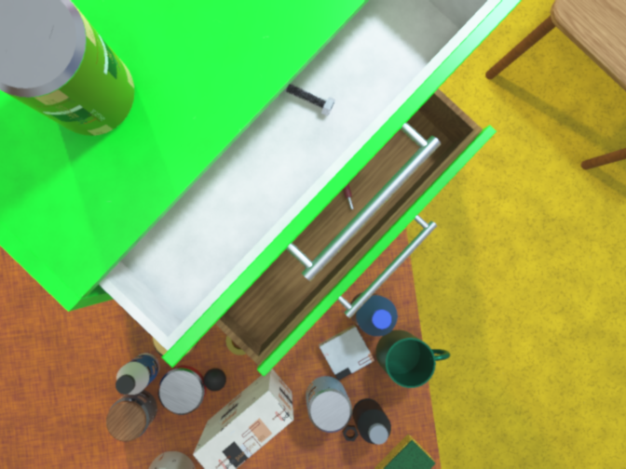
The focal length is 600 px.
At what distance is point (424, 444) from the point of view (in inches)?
44.57

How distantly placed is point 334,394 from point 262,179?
1.785 feet

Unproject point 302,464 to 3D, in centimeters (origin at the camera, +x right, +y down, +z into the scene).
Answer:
(-2.0, 42.8, 111.9)

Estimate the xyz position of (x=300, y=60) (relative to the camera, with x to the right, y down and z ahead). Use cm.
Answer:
(-1.0, -13.4, 46.2)

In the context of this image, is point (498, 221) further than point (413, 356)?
Yes

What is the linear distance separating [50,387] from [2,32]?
0.923 metres

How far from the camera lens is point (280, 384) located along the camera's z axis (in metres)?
1.072

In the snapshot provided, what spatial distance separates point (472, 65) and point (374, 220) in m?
1.117

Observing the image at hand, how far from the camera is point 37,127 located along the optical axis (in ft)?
1.479

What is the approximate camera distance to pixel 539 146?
179.9 centimetres

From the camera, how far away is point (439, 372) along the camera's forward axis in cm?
176.4

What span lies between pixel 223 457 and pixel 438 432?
996 millimetres

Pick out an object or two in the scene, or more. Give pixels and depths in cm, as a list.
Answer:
- bottle [372,422]: 101.7 cm
- can [328,404]: 101.6 cm
- box [346,352]: 110.1 cm

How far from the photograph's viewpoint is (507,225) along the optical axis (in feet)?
5.864

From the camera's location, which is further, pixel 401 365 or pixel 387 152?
pixel 401 365

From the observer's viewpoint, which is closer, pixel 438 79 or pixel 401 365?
pixel 438 79

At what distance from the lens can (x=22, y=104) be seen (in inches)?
17.74

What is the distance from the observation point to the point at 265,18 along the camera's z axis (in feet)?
1.516
